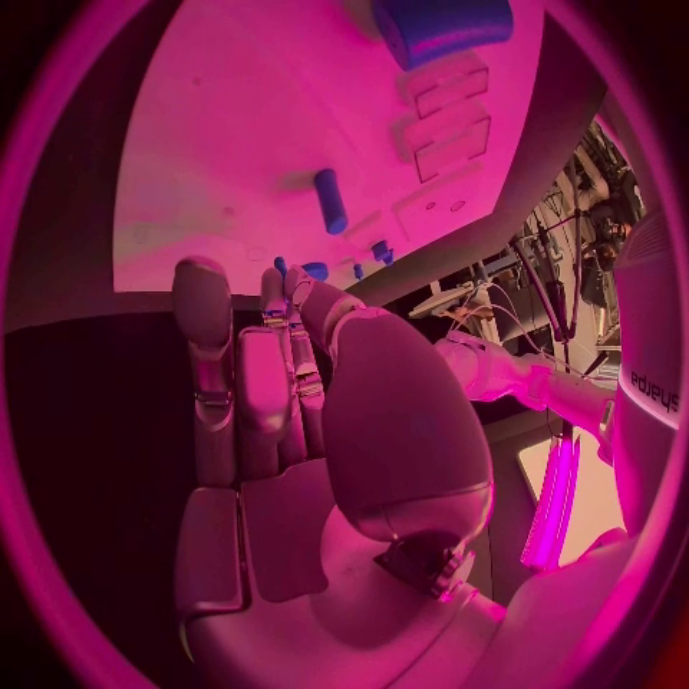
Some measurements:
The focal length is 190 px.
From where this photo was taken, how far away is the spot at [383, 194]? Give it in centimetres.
17.2 centimeters
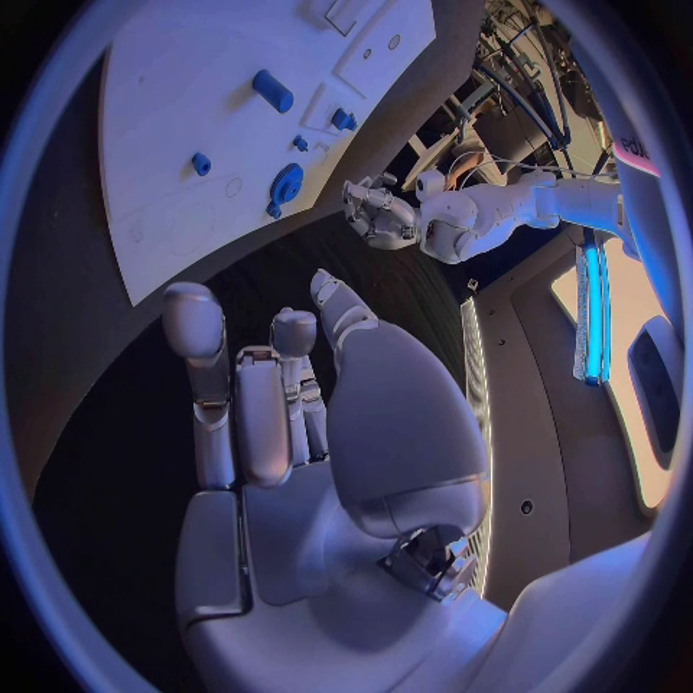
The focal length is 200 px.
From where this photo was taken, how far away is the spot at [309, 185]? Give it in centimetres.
33.6 centimeters
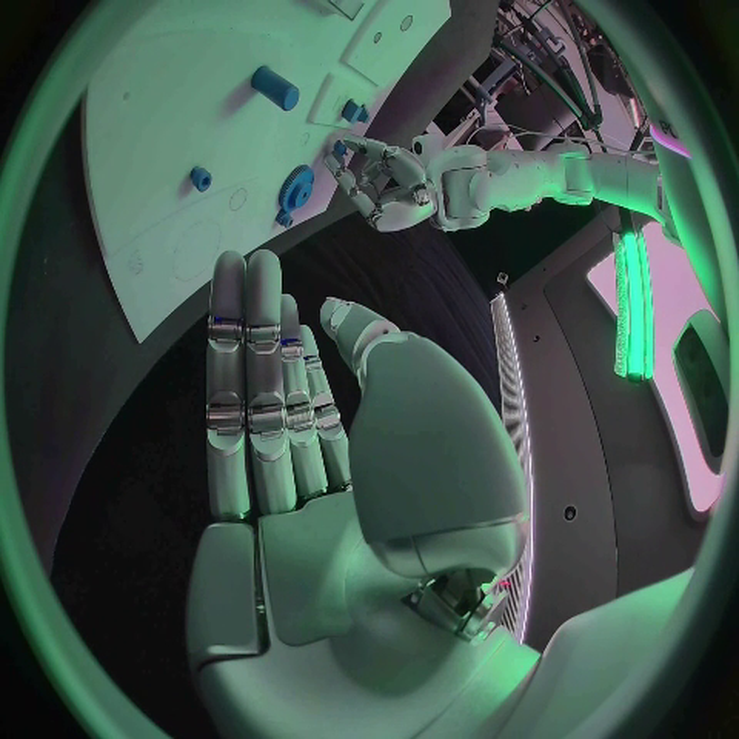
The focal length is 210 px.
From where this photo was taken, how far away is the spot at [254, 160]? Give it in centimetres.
15.2 centimeters
